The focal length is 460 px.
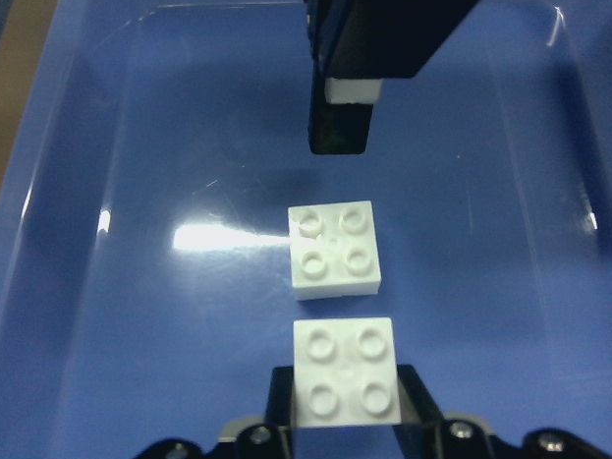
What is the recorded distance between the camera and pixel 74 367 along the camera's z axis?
0.576 ft

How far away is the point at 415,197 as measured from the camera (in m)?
0.196

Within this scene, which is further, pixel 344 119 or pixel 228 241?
pixel 228 241

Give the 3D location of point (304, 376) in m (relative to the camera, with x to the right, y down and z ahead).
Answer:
(-0.001, 0.045, 0.140)

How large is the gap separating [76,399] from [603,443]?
0.191 meters

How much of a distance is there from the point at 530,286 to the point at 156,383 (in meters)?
0.149

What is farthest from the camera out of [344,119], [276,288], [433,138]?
[433,138]

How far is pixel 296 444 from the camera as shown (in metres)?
0.162

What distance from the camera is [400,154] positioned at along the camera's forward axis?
20.4cm

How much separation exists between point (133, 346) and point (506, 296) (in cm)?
14.7

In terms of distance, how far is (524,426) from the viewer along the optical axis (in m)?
0.160

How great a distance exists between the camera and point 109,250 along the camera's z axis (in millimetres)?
194

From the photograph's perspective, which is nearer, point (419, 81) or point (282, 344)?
point (282, 344)

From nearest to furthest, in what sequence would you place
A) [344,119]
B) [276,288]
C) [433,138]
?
[344,119] → [276,288] → [433,138]

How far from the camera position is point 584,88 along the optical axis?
21.1 centimetres

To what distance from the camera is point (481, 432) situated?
0.112m

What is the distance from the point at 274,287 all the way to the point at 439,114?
0.361ft

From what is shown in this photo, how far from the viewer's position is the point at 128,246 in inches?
7.64

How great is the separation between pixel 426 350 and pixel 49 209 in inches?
6.17

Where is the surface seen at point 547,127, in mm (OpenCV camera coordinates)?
(109, -46, 205)

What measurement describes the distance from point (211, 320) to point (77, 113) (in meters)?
0.109

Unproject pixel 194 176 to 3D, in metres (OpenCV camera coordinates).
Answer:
(-0.050, -0.024, 0.205)

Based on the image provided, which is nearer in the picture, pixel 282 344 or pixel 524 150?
pixel 282 344
